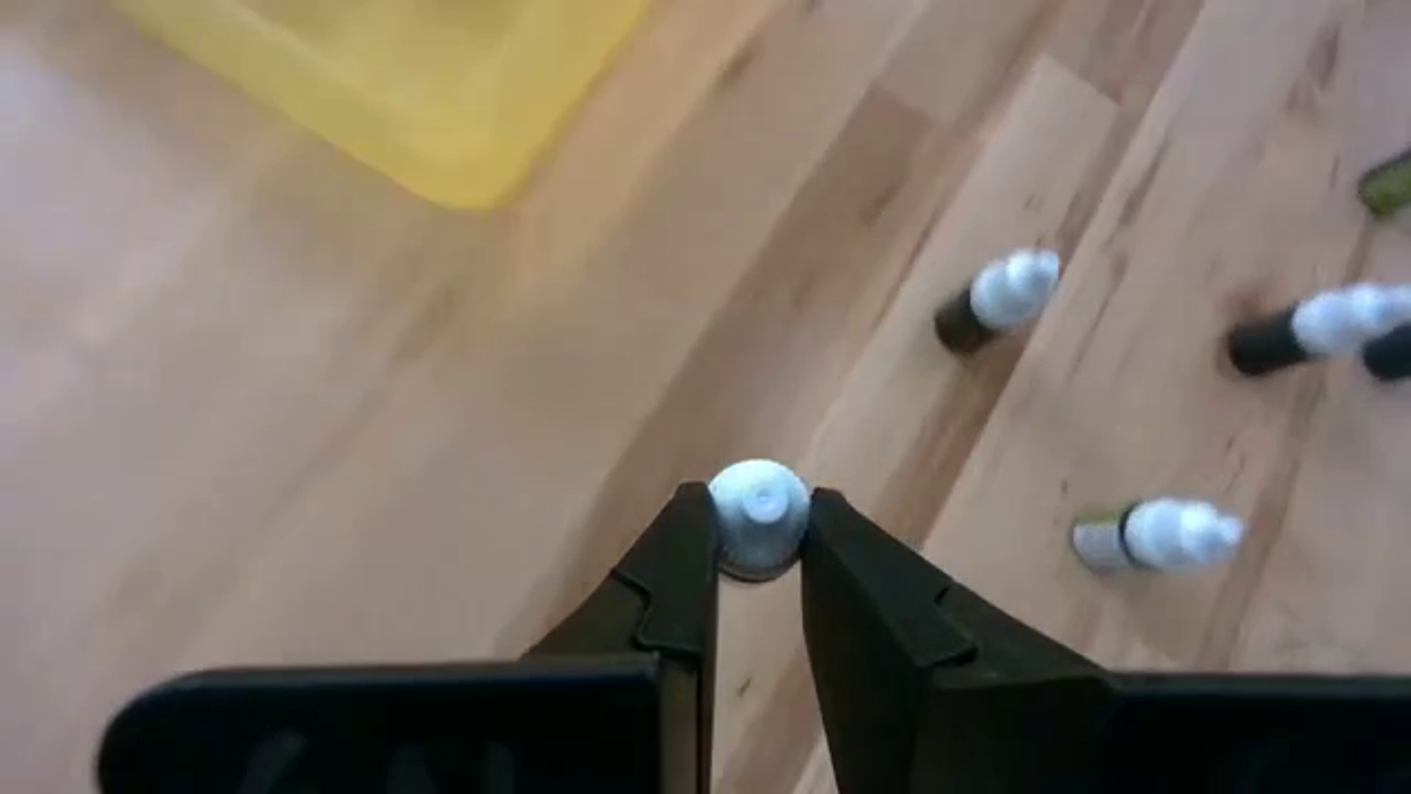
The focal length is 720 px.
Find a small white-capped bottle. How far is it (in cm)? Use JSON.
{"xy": [1169, 532], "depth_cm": 17.9}
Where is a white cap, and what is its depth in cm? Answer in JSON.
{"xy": [757, 488], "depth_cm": 10.4}
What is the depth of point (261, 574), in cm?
18.1
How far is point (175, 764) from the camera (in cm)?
3.6
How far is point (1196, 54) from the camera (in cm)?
26.5
